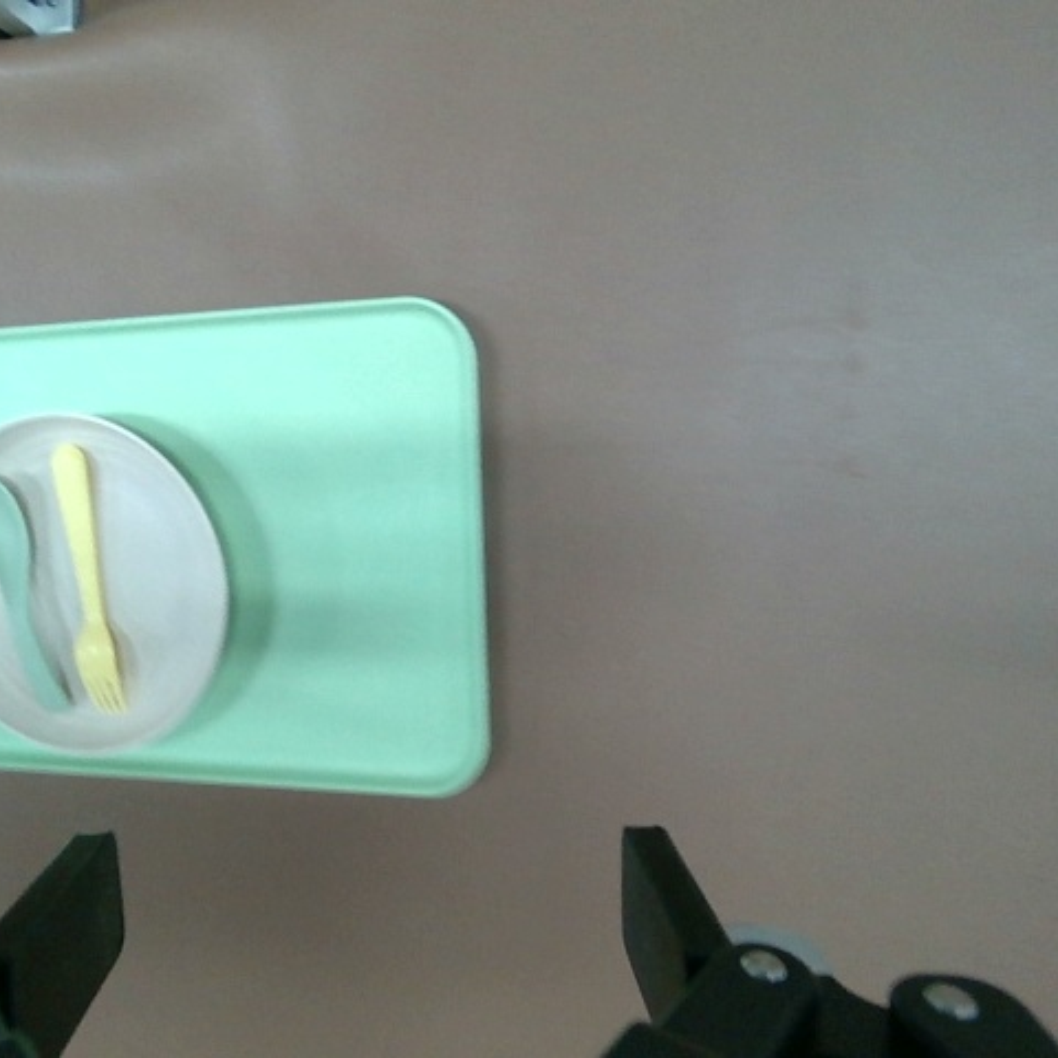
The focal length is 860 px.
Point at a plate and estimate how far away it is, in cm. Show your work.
Location: (162, 552)
Edge pixels: (62, 416), (85, 750)
Apparent size = sqrt((85 - 62)^2 + (750 - 416)^2) = 335 px
Real size: about 19.9 cm
Depth = focal length * real size / apparent size = 860 * 19.9 / 335 = 51.1 cm
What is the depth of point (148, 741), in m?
0.498
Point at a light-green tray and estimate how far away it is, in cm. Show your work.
Location: (318, 424)
Edge pixels: (166, 318), (187, 778)
Apparent size = sqrt((187 - 166)^2 + (778 - 318)^2) = 460 px
Real size: about 26.8 cm
Depth = focal length * real size / apparent size = 860 * 26.8 / 460 = 50.1 cm
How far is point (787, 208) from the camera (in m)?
0.398
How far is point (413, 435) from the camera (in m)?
0.449
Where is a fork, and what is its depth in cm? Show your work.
Location: (98, 662)
Edge pixels: (63, 444), (106, 714)
Apparent size = sqrt((106 - 63)^2 + (714 - 444)^2) = 273 px
Real size: about 16.0 cm
Depth = focal length * real size / apparent size = 860 * 16.0 / 273 = 50.4 cm
